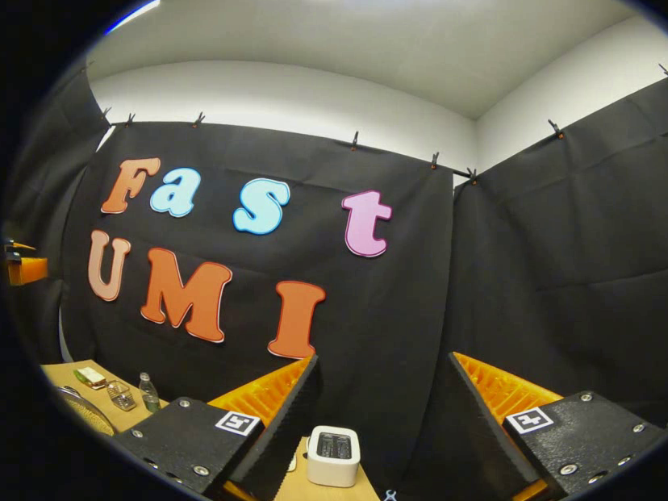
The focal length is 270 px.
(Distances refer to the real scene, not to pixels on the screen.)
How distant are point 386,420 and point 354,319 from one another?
0.48 m

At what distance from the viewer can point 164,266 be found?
2.626 feet

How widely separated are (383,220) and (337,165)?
0.33m

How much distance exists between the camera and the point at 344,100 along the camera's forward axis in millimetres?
1804

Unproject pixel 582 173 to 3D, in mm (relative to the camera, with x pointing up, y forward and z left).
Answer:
(269, 464, -732)

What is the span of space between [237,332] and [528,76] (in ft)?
9.06

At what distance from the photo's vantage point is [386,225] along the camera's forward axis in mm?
996

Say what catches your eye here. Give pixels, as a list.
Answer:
- white toaster (334,457)

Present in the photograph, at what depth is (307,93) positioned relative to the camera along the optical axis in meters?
1.75

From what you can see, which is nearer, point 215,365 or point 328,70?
point 215,365

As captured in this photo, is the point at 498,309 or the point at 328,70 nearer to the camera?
the point at 498,309

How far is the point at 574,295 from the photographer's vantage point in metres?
0.44

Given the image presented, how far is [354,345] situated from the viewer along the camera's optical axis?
835 mm

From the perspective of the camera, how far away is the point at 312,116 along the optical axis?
1734 mm

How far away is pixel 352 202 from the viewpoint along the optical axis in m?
0.98

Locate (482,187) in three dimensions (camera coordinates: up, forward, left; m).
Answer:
(0.328, 0.994, -0.666)

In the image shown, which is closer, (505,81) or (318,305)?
(318,305)

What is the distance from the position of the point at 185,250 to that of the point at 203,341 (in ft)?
1.22
